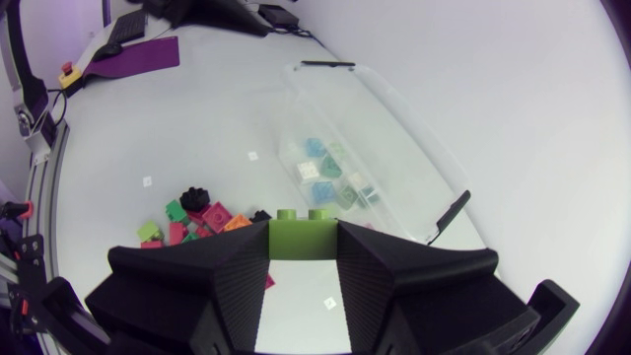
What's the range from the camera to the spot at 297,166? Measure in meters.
~0.354m.
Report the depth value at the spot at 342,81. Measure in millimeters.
~365mm.
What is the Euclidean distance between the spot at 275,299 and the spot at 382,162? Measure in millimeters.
~290mm.
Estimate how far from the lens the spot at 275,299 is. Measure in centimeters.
~26.7cm.
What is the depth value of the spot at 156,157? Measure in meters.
~0.337m.
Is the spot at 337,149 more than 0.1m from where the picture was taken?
Yes.
